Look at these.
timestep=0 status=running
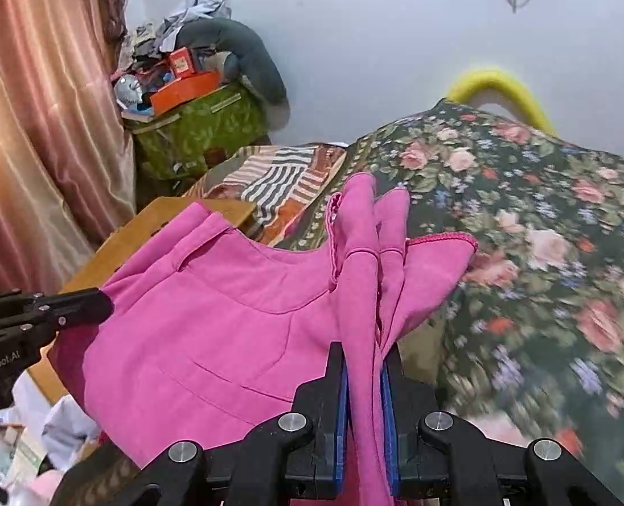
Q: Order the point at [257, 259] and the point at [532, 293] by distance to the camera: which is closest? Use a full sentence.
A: In the comparison between the point at [257, 259] and the point at [532, 293], the closer to the camera is the point at [257, 259].
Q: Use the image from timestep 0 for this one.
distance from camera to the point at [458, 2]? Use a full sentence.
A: The camera depth at the point at [458, 2] is 0.907 m.
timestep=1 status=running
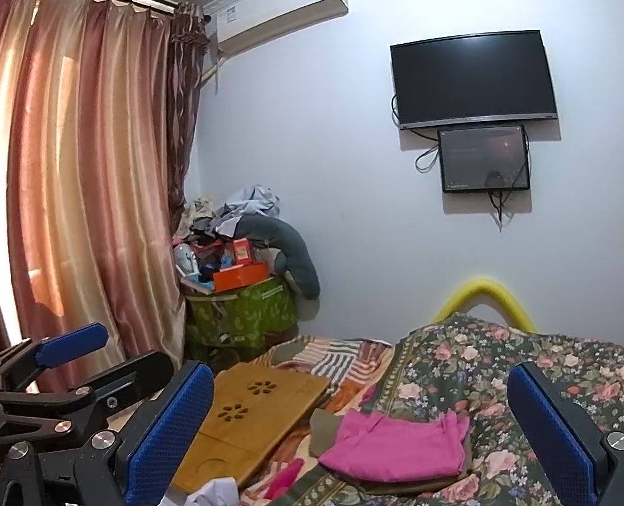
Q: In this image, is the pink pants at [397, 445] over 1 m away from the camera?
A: no
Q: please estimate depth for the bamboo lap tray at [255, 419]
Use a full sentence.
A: The bamboo lap tray at [255, 419] has a depth from the camera of 0.785 m.
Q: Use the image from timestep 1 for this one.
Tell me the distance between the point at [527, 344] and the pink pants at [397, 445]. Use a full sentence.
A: The pink pants at [397, 445] lie at a distance from the point at [527, 344] of about 0.482 m.
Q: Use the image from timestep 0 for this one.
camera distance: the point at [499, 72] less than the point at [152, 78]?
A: yes
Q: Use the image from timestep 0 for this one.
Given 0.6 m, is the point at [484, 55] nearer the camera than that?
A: no
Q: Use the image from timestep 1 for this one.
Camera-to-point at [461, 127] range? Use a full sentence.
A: The point at [461, 127] has a depth from the camera of 1.405 m.
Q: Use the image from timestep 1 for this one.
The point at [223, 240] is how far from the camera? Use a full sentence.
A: The distance from the camera to the point at [223, 240] is 1.947 m.
